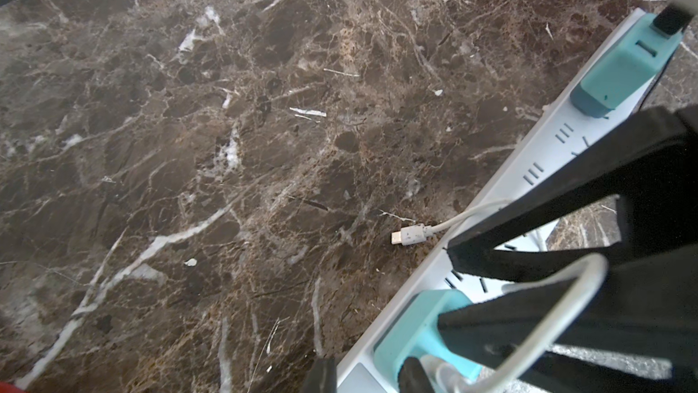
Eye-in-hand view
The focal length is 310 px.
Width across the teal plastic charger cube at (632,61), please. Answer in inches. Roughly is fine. 1 in or so.
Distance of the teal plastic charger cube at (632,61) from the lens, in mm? Close to 176 mm.
